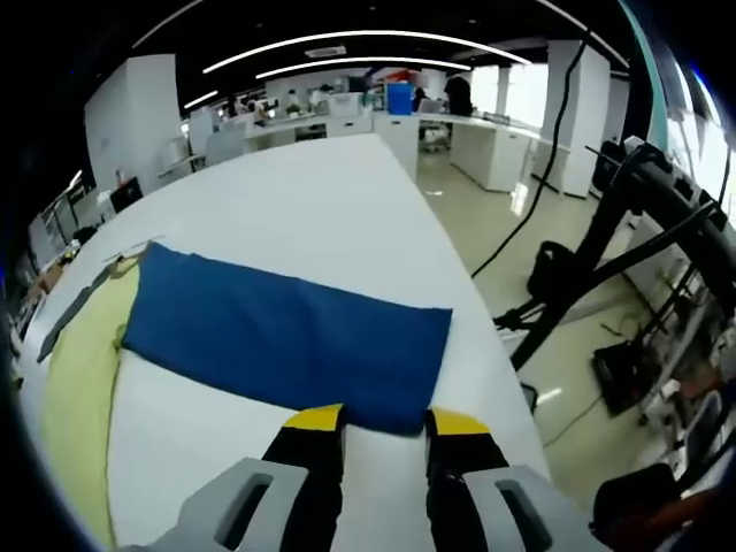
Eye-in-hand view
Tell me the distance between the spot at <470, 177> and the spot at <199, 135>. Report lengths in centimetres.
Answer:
Around 304.2 cm, point to point.
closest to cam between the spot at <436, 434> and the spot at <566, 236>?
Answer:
The spot at <436, 434> is closest.
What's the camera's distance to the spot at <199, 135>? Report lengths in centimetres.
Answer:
It's roughly 146.5 cm from the lens.
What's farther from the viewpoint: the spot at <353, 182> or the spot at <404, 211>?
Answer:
It's the spot at <353, 182>.
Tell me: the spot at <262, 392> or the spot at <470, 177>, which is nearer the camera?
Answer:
The spot at <262, 392> is closer to the camera.
